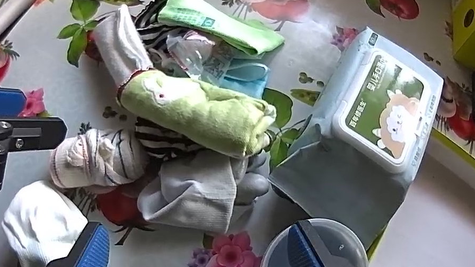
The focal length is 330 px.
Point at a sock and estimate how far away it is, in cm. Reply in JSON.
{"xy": [95, 158], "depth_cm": 23.6}
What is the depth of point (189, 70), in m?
0.263
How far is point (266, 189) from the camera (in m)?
0.229
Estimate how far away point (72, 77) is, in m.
0.315
